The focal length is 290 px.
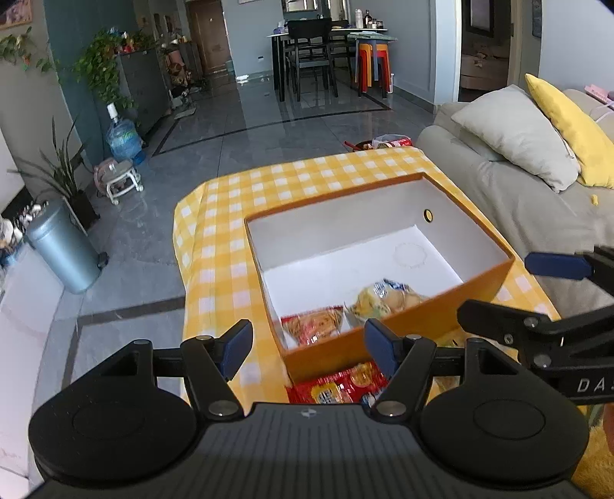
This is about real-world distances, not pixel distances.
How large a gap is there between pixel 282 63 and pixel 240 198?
2792mm

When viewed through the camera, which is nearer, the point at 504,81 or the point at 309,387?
the point at 309,387

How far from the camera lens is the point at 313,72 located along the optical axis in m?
3.332

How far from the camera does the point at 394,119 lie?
2057mm

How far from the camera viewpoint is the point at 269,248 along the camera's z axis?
17.13 inches

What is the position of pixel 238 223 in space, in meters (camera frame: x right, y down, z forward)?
(-0.141, -0.067, 0.565)

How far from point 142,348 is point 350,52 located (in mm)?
3496

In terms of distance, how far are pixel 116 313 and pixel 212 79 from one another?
4.943 m

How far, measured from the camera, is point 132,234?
51.16 inches

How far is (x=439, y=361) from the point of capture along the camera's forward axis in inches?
3.36

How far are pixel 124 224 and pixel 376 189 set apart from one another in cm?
150.1

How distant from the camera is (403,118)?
2066mm

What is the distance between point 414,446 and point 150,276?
4.043 ft

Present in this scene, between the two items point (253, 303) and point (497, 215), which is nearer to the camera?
point (253, 303)

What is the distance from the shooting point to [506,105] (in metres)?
0.644

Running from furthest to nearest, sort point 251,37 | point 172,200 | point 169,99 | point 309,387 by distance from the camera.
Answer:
point 251,37, point 169,99, point 172,200, point 309,387

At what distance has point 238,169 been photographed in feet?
5.339

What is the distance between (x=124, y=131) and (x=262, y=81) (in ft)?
8.479

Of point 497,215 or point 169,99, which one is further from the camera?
point 169,99

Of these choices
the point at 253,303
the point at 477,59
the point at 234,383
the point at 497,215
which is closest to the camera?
the point at 234,383

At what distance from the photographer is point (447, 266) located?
432 millimetres

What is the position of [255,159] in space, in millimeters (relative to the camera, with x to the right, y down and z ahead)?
(-335, -608, 1713)

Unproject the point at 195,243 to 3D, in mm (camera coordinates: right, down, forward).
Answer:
(-225, -26, 542)
